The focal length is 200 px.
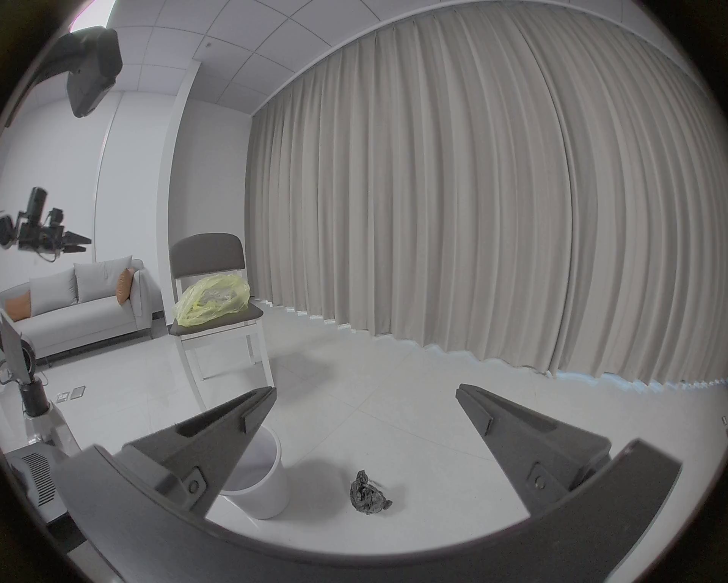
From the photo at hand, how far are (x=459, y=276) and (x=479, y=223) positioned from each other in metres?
0.334

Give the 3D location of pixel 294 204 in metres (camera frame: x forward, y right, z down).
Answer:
(1.876, -0.719, -0.915)

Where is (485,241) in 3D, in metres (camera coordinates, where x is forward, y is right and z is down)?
(1.002, 0.700, -0.291)

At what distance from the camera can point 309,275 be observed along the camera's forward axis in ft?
6.300

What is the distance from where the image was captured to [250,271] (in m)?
2.699

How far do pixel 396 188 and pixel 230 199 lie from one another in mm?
2504

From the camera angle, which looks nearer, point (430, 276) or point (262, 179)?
point (430, 276)

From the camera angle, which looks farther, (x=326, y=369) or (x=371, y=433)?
(x=326, y=369)

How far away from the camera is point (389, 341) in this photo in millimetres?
1469

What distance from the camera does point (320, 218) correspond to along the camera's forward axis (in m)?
1.698

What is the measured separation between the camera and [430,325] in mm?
1292

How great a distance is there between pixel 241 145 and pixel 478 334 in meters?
3.816

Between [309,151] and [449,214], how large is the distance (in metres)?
1.502

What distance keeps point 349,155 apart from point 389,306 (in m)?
1.271

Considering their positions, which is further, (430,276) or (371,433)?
(430,276)

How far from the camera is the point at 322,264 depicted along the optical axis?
5.820 ft

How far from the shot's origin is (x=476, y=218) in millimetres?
1012

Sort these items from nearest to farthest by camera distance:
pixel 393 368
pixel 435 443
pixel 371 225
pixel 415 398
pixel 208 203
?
pixel 435 443 < pixel 415 398 < pixel 393 368 < pixel 371 225 < pixel 208 203

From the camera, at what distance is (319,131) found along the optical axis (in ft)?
5.245

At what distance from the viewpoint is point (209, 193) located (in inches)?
83.01

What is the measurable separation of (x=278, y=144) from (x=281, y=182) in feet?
1.939

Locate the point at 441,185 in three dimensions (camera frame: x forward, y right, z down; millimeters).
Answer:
(1088, 483, -668)

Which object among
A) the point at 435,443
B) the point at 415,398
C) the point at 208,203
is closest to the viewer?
the point at 435,443
